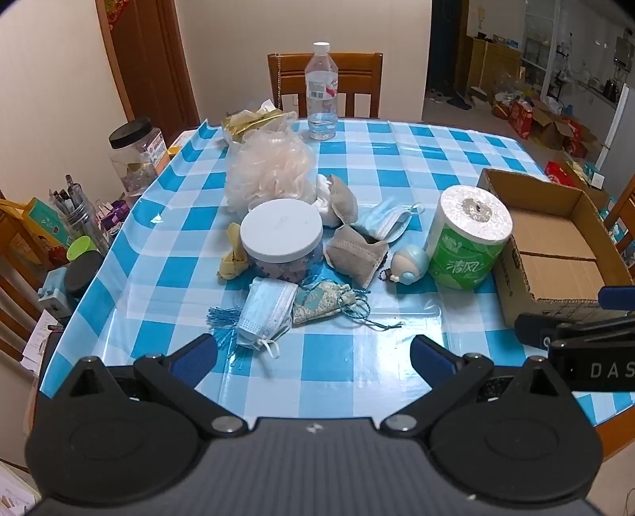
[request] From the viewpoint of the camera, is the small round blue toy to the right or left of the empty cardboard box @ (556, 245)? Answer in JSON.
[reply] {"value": "left"}
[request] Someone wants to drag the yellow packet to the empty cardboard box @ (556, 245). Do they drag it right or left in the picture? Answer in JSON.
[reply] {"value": "right"}
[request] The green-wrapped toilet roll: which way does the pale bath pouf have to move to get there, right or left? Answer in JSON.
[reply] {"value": "right"}
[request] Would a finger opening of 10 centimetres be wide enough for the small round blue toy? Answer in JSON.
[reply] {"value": true}
